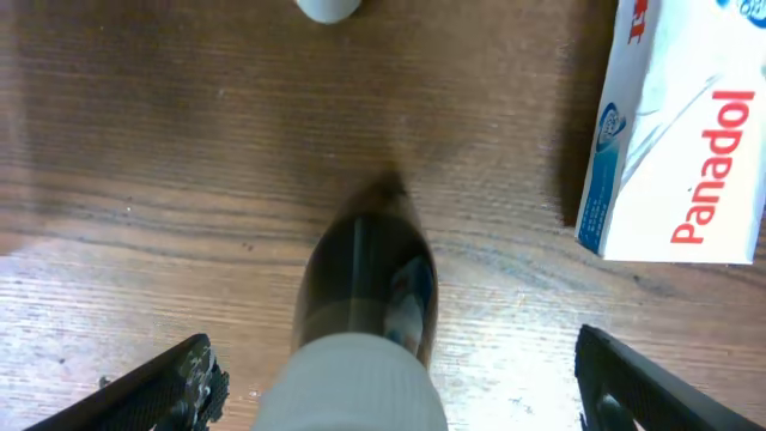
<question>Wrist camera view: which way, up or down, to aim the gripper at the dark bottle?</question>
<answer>up</answer>
